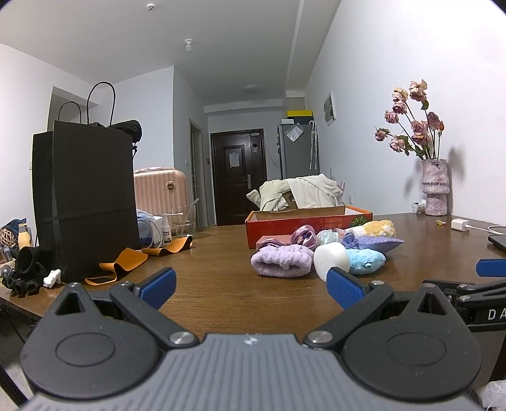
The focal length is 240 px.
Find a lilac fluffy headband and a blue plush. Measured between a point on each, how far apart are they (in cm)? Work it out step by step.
Lilac fluffy headband: pixel (280, 262), depth ≈ 37.7 cm
Blue plush: pixel (367, 259), depth ≈ 34.6 cm
Gap in the image plane ≈ 14.0 cm
Depth gap = 37.7 − 34.6 = 3.1 cm
Total distance = √(gap in the image plane² + depth gap²) = √(14.0² + 3.1²) = 14.3 cm
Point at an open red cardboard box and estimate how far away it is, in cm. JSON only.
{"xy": [278, 224], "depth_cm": 57.9}
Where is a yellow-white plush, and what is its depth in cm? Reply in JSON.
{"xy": [378, 228], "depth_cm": 45.5}
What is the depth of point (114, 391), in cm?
3.3
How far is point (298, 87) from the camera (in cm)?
364.9
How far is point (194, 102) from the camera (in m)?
3.95
